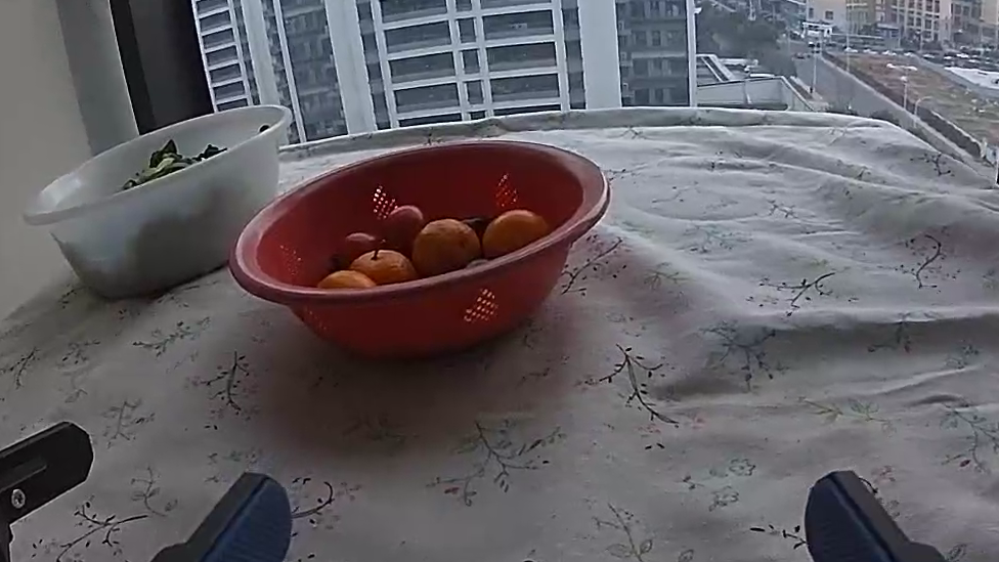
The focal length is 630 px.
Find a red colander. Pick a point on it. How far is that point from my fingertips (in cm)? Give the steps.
Where the fingertips would meet: pixel (552, 469), depth: about 12.9 cm
Red colander: pixel (441, 318), depth: about 26.3 cm
Ahead = object depth - fingertip depth = 26.3 - 12.9 = 13.4 cm
Right of the fingertips: about -4.6 cm
Down from the fingertips: about -2.7 cm
Straight-line distance = sqrt(ahead^2 + right^2 + down^2) = sqrt(13.4^2 + (-4.6)^2 + (-2.7)^2) = 14.4 cm
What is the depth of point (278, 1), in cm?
67.8
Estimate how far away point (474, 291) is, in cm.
25.5
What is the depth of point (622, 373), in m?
0.27
